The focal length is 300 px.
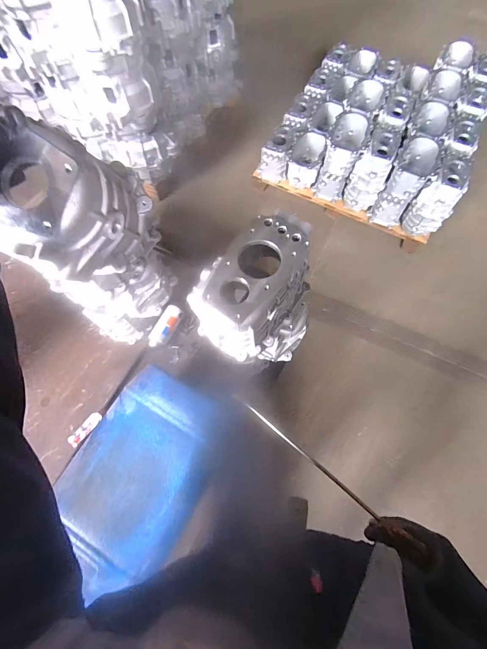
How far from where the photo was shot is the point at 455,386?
149.2 cm

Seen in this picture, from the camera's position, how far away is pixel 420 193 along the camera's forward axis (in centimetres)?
136.1

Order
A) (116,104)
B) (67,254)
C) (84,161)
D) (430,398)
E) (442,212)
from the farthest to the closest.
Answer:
(430,398)
(442,212)
(116,104)
(67,254)
(84,161)

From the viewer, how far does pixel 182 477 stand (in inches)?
25.14

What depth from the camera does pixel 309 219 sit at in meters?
1.658

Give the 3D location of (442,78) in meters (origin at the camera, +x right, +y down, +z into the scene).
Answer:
(0.989, -1.225, 1.501)

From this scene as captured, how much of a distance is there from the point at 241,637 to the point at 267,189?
70.57 inches

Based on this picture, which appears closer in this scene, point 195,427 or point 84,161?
point 84,161

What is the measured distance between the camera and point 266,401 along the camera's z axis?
3.243ft

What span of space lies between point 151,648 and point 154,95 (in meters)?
1.677

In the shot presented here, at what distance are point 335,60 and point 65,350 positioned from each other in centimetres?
214.7

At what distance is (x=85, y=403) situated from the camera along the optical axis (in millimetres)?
903

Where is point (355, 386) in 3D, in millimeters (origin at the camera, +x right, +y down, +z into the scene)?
(597, 332, 1617)

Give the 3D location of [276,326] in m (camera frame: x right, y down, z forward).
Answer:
(0.071, 0.005, 0.644)

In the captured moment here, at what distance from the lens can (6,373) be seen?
0.828 feet

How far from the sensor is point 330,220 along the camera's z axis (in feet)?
5.420

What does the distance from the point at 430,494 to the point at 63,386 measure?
67.92 inches

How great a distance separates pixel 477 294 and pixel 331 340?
30.33 inches

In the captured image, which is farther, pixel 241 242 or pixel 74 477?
pixel 74 477

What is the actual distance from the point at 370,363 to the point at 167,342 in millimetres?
1109

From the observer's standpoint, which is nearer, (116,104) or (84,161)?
(84,161)

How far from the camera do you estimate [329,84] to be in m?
1.741

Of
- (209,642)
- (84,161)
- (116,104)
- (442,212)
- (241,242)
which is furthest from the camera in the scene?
(442,212)
